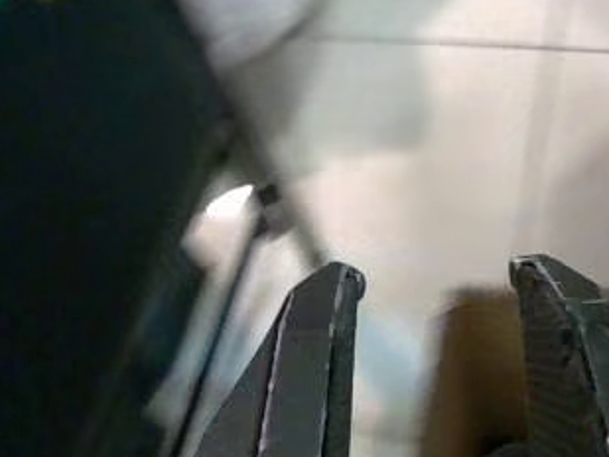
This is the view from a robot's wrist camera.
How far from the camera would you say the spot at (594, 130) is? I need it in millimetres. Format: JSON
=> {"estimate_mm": 905}
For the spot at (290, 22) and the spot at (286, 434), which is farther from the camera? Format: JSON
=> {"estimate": "spot at (290, 22)"}
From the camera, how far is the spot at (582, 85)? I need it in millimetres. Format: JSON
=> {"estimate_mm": 937}
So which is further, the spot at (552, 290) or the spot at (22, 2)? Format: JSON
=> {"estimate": "spot at (22, 2)"}
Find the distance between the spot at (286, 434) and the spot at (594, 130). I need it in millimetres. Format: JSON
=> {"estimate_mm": 905}
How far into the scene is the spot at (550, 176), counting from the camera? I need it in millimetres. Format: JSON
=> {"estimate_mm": 893}
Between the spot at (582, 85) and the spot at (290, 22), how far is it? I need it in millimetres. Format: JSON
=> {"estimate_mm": 361}
